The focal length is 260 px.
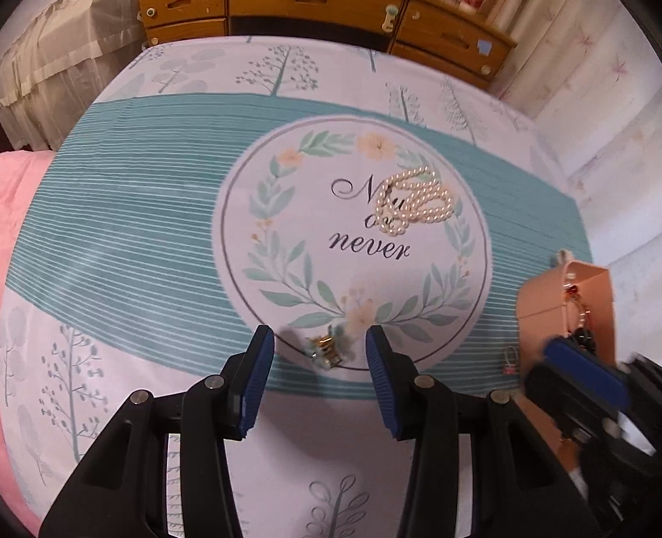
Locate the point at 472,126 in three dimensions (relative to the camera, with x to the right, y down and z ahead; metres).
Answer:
(0.162, -0.159, 0.235)

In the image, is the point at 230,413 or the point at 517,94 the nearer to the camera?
the point at 230,413

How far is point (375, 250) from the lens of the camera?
0.162 meters

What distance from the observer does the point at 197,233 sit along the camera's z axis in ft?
0.480

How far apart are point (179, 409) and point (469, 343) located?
0.546 ft

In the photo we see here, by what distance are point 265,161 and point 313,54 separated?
0.191 meters

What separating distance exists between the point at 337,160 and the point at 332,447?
0.616 feet

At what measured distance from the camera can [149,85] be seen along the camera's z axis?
184mm

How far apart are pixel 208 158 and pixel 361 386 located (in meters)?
0.182

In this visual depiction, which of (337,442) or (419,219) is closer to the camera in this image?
(337,442)

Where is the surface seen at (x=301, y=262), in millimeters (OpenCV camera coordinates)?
(-17, -4, 152)

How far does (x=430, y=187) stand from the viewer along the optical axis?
186 mm

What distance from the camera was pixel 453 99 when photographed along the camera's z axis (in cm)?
24.9

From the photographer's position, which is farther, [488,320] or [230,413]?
[488,320]

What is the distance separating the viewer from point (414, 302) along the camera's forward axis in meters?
0.156

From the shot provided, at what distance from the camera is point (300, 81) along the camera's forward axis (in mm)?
210

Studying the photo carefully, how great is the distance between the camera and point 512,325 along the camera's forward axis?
0.165 meters
